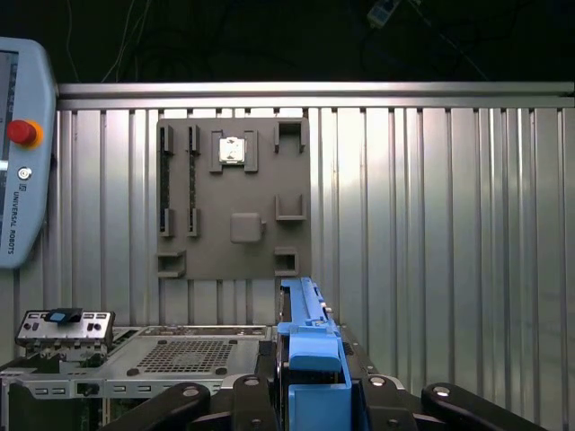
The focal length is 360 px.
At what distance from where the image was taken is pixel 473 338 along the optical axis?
1.610 ft

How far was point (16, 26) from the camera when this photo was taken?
133.9cm

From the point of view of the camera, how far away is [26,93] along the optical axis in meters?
0.45

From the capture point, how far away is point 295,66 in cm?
133.8

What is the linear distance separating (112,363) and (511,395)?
1.693 feet

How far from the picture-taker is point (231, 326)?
471mm

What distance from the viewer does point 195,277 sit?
47.8 centimetres

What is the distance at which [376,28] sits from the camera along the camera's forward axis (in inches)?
52.71

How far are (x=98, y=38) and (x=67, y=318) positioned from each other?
1369mm

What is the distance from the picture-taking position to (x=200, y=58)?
4.387 feet

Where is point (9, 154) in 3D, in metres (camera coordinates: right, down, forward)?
(-0.354, -0.083, 0.447)

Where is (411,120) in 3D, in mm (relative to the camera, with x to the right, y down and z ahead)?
(172, -139, 494)

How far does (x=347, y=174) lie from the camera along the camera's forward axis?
492 mm

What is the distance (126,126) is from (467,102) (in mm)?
477

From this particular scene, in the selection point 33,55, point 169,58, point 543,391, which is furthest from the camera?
point 169,58

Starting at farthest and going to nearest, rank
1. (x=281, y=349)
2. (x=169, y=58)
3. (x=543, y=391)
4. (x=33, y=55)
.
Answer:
1. (x=169, y=58)
2. (x=543, y=391)
3. (x=33, y=55)
4. (x=281, y=349)

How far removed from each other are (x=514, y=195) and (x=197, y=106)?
1.512 feet

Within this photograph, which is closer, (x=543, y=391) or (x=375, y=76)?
(x=543, y=391)

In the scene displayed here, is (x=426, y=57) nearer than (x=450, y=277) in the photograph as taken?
No

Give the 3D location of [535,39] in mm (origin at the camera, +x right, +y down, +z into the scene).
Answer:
(951, -691, 1345)

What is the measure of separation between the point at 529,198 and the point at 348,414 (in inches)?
20.11

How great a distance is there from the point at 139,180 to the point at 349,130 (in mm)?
297
